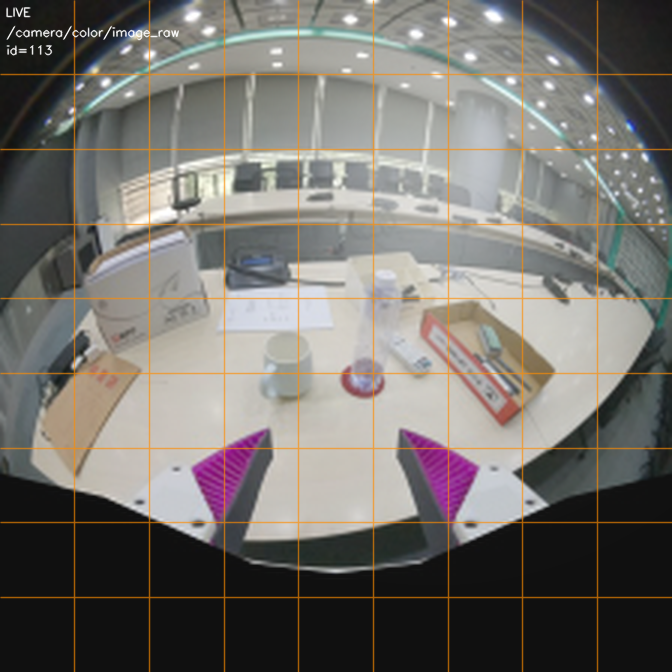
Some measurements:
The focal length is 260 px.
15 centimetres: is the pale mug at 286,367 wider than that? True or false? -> False
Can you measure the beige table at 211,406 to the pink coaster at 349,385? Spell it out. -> Twenty-seven centimetres
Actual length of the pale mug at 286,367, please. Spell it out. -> Eleven centimetres
